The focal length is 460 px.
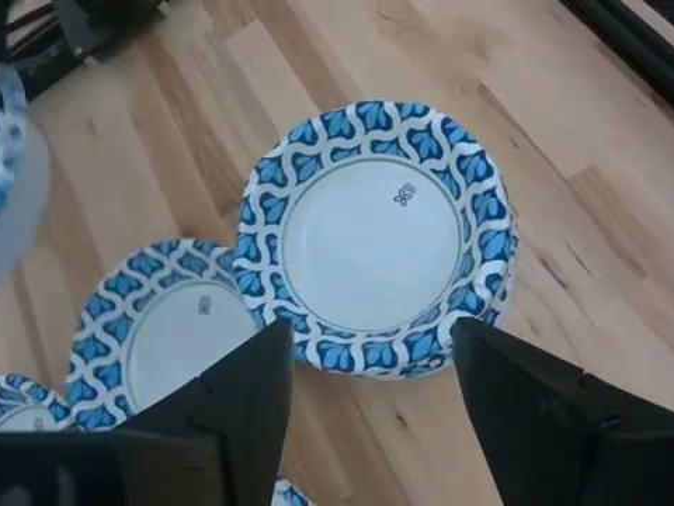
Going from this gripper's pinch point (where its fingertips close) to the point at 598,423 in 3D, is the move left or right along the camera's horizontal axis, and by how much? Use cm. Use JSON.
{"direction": "right", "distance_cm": 2.5}

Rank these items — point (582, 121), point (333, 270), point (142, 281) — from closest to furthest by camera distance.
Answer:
point (333, 270)
point (582, 121)
point (142, 281)

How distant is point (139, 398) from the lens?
397 millimetres

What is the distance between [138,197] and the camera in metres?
0.459

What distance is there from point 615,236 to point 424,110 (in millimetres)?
171

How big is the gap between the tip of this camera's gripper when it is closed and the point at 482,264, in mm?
176

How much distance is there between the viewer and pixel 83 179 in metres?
0.485

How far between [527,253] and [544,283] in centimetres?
2.5

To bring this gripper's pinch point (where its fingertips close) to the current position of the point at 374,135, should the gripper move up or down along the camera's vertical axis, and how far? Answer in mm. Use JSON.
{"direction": "up", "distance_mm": 103}

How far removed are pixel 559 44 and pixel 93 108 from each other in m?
0.481

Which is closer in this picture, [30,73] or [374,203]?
[374,203]

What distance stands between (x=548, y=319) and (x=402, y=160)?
0.157 m

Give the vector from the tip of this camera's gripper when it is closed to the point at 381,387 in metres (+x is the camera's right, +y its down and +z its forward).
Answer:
(0.025, 0.084, 0.240)

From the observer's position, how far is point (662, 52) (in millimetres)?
347

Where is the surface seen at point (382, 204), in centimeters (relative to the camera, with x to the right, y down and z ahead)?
(3.4, -3.6, 33.9)

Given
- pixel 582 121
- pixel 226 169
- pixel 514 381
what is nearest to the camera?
pixel 514 381

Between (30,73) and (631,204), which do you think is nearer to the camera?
(631,204)

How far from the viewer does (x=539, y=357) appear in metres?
0.081

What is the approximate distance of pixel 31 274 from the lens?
0.468 meters

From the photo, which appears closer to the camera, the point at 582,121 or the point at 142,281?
the point at 582,121

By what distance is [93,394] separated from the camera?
380mm

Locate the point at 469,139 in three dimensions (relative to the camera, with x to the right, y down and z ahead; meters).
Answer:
(0.084, -0.071, 0.289)

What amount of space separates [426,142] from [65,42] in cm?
45.5

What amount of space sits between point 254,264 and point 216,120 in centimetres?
21.4

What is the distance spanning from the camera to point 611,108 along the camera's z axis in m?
0.361

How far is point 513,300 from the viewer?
0.342 metres

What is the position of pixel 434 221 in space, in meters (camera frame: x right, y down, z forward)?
(0.069, -0.022, 0.322)
